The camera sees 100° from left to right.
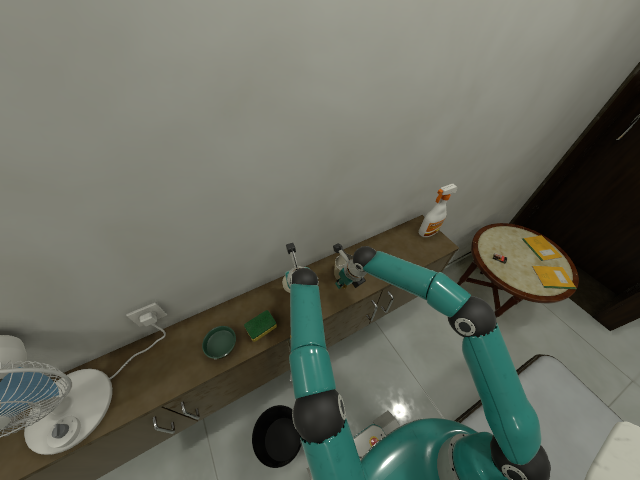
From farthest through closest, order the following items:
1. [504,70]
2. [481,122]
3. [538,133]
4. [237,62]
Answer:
[538,133], [481,122], [504,70], [237,62]

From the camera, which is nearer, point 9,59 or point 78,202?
point 9,59

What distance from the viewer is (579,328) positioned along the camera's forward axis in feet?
6.251

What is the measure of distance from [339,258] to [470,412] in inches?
39.40

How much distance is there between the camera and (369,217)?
3.629ft

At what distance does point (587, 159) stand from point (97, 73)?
9.056 ft

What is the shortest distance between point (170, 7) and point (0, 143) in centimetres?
34.0

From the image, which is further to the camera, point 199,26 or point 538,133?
point 538,133

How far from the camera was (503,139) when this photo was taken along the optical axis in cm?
121.3

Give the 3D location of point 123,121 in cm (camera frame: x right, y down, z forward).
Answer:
(-35.0, -21.1, 47.7)

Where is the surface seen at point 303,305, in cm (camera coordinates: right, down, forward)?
(-3.6, 14.2, 58.3)

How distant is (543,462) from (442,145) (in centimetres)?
93.6

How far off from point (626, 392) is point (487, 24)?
228.1 centimetres

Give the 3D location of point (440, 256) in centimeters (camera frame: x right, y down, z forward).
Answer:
(52.3, 7.2, 116.5)

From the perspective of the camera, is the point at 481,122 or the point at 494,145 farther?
the point at 494,145

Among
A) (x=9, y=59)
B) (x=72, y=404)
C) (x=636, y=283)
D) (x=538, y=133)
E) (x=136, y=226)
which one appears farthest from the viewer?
(x=636, y=283)

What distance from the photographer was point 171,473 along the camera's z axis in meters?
1.369

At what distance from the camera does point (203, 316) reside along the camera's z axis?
0.970 meters

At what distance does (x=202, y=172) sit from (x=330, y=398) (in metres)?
0.538

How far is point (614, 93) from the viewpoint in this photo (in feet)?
4.812

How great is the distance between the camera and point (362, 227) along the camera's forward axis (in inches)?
44.62

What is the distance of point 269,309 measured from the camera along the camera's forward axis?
992mm

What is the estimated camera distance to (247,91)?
544 millimetres
